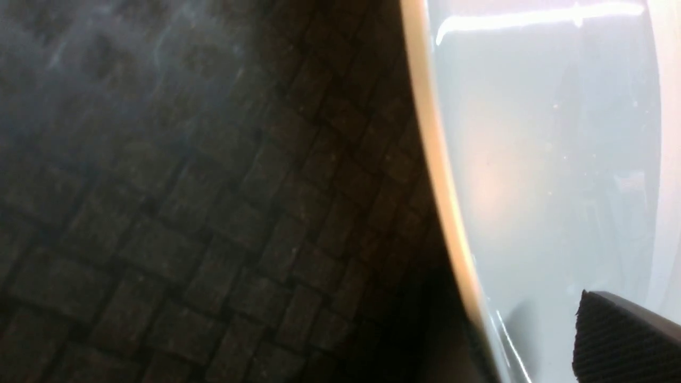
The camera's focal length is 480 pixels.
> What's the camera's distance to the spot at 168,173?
122 mm.
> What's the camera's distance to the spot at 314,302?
149 mm.
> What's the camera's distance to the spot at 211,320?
129 mm.
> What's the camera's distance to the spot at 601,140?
201 mm.
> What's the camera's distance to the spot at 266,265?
139 mm.
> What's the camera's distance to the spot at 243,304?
135 mm.
